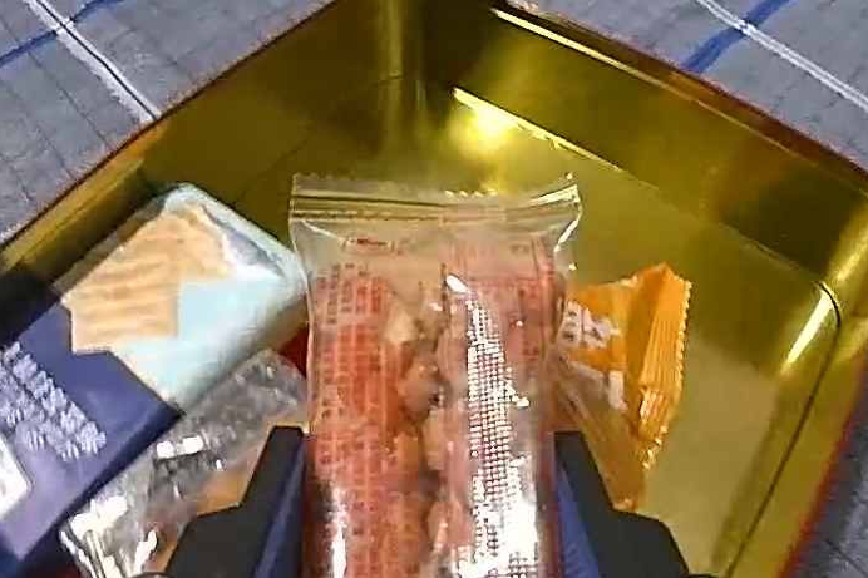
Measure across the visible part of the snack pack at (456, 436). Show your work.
True size ≈ 3.6 cm
Endpoints: (312, 434), (553, 438)
Apparent size = √((553 - 312)² + (438 - 434)²) = 241 px
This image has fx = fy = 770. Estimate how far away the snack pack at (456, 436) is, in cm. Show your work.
Distance from the camera = focal length × true size / apparent size = 770 × 3.6 / 241 = 11.5 cm
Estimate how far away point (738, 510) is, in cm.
17.7
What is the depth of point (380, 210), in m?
0.139
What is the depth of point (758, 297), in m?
0.218
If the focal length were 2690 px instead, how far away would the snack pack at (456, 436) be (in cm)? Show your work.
Distance from the camera = focal length × true size / apparent size = 2690 × 3.6 / 241 = 40.2 cm
